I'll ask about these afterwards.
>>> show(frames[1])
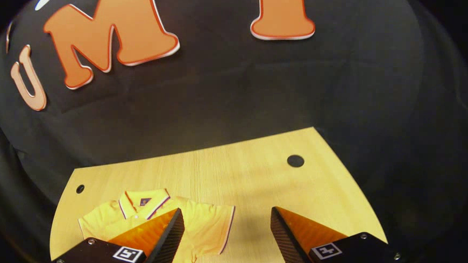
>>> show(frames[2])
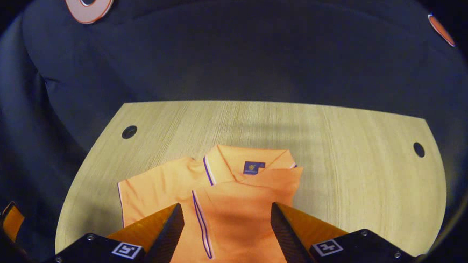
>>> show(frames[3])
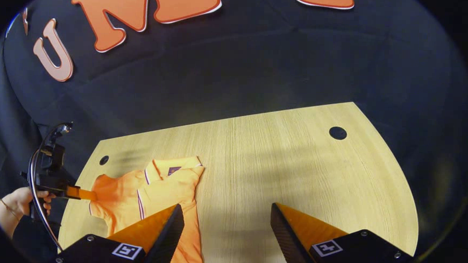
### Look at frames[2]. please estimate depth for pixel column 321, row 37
Approximately 25.2 cm.

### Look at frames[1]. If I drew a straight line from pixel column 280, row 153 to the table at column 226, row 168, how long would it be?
Straight line: 17.8 cm.

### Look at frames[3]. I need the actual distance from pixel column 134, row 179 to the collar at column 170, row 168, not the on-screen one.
Around 12.6 cm.

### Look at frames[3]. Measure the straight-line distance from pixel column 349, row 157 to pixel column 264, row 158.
Somewhere around 22.7 cm.

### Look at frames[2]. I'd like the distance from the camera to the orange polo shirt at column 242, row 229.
The depth is 24.1 cm.

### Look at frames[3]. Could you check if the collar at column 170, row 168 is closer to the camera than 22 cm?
No.

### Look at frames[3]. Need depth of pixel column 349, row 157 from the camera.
Roughly 35.9 cm.

